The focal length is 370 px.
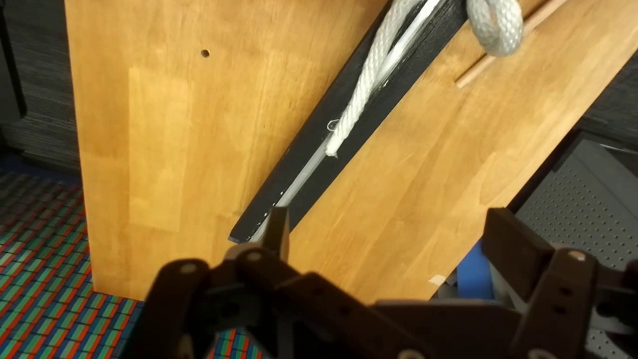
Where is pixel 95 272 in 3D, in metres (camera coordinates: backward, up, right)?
(-0.660, -0.165, -0.406)

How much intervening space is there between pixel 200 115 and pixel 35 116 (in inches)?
46.69

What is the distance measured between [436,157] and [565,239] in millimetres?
865

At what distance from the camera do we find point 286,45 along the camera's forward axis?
0.407m

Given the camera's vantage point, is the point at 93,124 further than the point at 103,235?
No

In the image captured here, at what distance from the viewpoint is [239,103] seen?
0.451 metres

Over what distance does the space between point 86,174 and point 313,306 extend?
1.825ft

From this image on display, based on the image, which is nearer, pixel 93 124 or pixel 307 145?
pixel 307 145

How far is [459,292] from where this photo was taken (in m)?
1.424

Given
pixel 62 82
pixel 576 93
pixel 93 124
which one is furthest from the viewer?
pixel 62 82

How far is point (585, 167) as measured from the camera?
42.21 inches

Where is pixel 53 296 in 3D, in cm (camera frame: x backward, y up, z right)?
(-94.3, -29.5, -69.0)

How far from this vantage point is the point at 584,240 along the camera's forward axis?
3.400 ft

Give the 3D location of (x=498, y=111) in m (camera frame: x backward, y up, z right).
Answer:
(-0.442, 0.085, 0.213)

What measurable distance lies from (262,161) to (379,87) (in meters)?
0.203

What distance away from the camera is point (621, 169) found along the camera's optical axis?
969mm

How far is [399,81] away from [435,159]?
15.9 centimetres

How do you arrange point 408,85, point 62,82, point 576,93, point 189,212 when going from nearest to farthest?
point 408,85
point 576,93
point 189,212
point 62,82

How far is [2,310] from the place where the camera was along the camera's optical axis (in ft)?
2.869

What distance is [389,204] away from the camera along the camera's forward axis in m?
0.537

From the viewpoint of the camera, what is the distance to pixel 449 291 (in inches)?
56.71

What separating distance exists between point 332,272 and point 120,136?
0.387 metres

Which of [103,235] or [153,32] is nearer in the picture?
[153,32]
